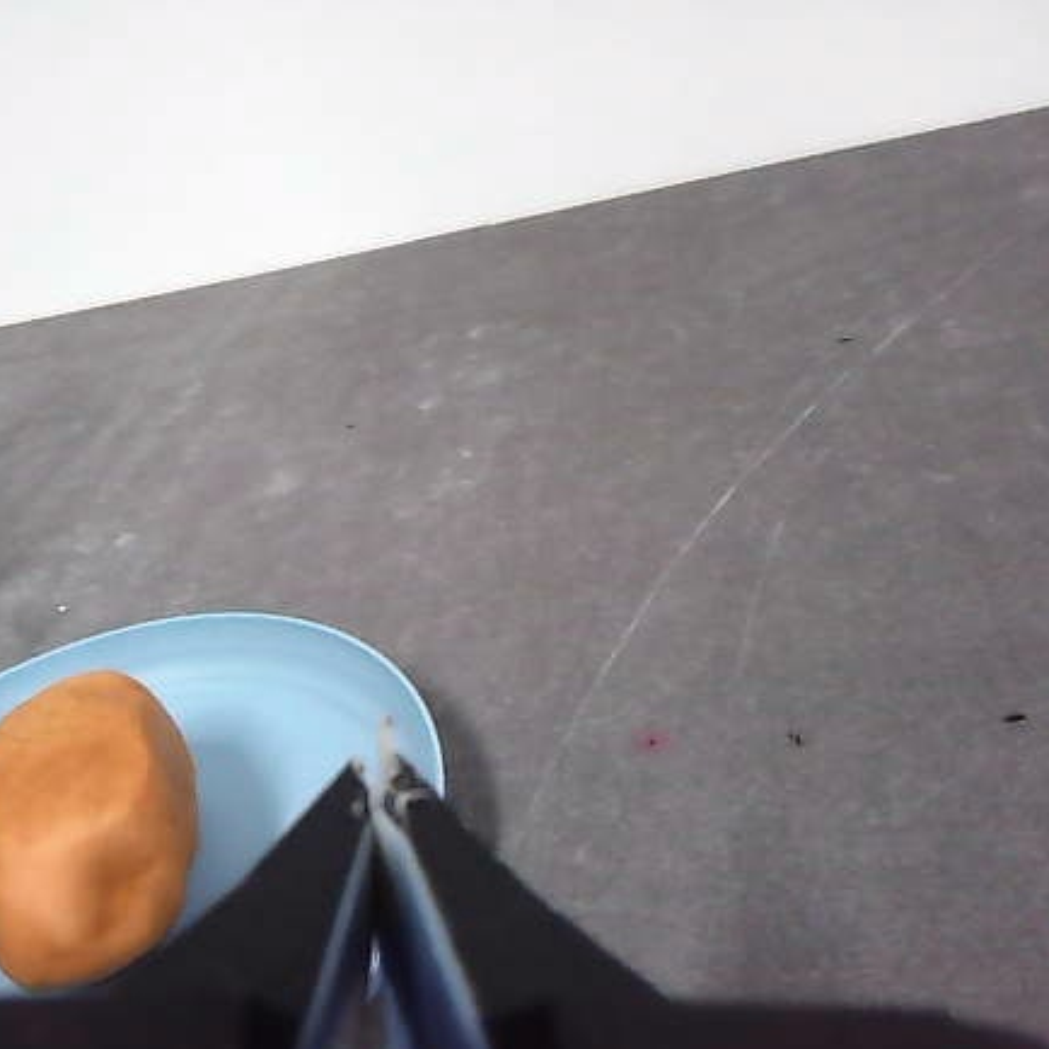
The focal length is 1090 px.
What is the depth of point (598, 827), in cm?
28.2
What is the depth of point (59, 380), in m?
0.694
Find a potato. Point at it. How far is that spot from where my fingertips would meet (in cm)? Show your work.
Where the fingertips would meet: at (378, 787), depth ≈ 13.4 cm
Potato: at (83, 810), depth ≈ 25.2 cm
Ahead = object depth - fingertip depth = 25.2 - 13.4 = 11.8 cm
Right of the fingertips ≈ -6.8 cm
Down from the fingertips ≈ 2.8 cm
Distance = √(ahead² + right² + down²) = √(11.8² + (-6.8)² + 2.8²) = 13.9 cm
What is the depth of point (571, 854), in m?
0.277
